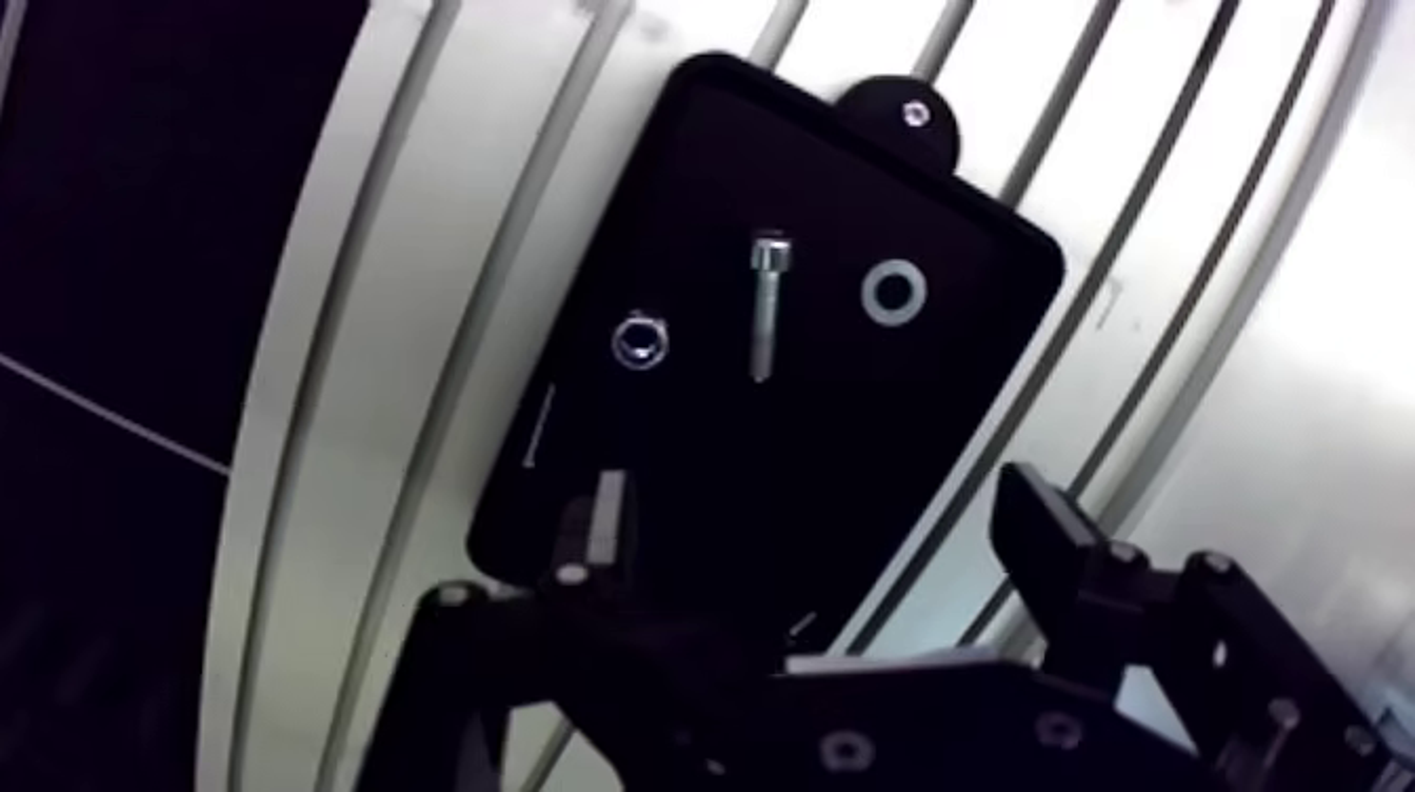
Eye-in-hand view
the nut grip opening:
1.9 cm
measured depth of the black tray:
28.5 cm
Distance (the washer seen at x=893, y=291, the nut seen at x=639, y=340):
8.8 cm
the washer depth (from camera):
26.7 cm
